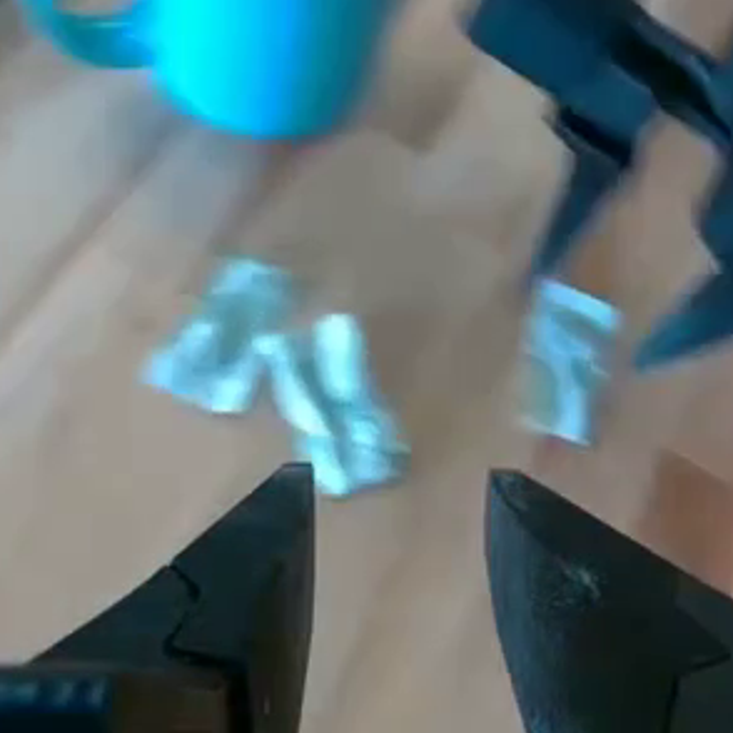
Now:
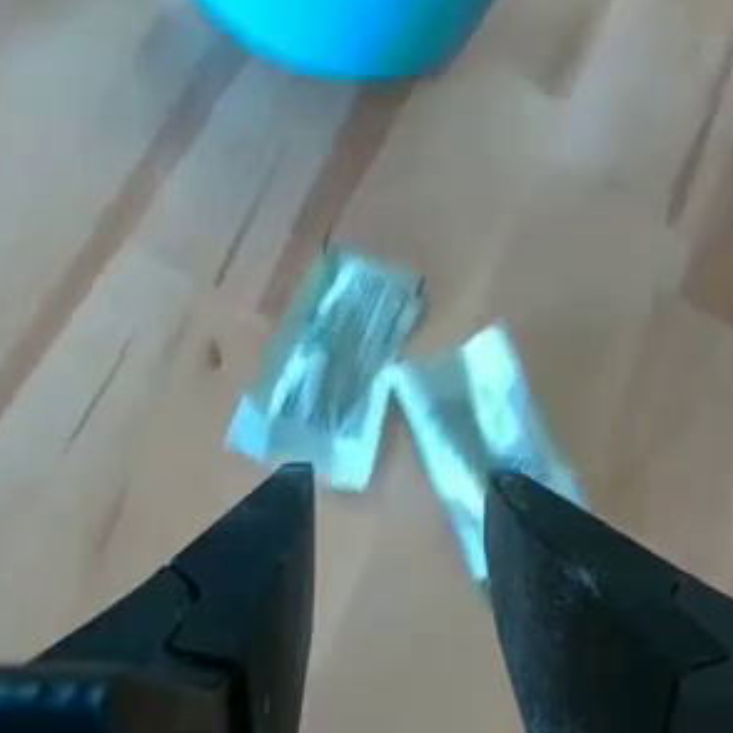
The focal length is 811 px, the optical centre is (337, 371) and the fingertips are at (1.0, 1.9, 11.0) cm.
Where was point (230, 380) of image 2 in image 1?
[152, 338]
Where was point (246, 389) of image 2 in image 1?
[164, 344]
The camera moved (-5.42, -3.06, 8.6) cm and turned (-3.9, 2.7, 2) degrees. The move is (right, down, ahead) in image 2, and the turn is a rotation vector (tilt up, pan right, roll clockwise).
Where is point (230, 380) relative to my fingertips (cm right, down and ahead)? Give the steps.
In image 1: (152, 338)
Lens distortion: small
Corrected for the turn = (152, 338) rotated by (3.9, -2.7, -2) degrees = (108, 289)
Disparity in x = 108 - 230 = -122 px
Pixels from centre = 108 - 337 = -229 px
Depth = (focal length * move right - pixels from centre * move ahead) / disparity = (811 * (-5.42) - (-229) * 8.6) / (-122) = (-4395.62 - (-1969.4)) / (-122) = -2426.22 / (-122) = 19.9 cm
Right of the camera = (x - centre x) * depth / focal length = (230 - 337) * 19.9 / 811 = -2.6 cm
Down from the camera = (y - centre y) * depth / focal length = (380 - 371) * 19.9 / 811 = 0.2 cm
From the fingertips = (right, down, depth) - fingertips = (-2.6, 0.2, 19.9) - (1.0, 1.9, 11.0) = (-3.6, -1.7, 8.9) cm
If I closed now, would that point be between the fingertips? no
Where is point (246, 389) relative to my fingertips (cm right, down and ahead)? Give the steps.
In image 1: (164, 344)
Lens distortion: small
Corrected for the turn = (164, 344) rotated by (3.9, -2.7, -2) degrees = (121, 295)
Disparity in x = 121 - 246 = -125 px
Pixels from centre = 121 - 337 = -216 px
Depth = (focal length * move right - pixels from centre * move ahead) / disparity = (811 * (-5.42) - (-216) * 8.6) / (-125) = (-4395.62 - (-1857.6)) / (-125) = -2538.02 / (-125) = 20.3 cm
Right of the camera = (x - centre x) * depth / focal length = (246 - 337) * 20.3 / 811 = -2.3 cm
Down from the camera = (y - centre y) * depth / focal length = (389 - 371) * 20.3 / 811 = 0.5 cm
From the fingertips = (right, down, depth) - fingertips = (-2.3, 0.5, 20.3) - (1.0, 1.9, 11.0) = (-3.3, -1.4, 9.3) cm
If I closed now, would that point be between the fingertips? no
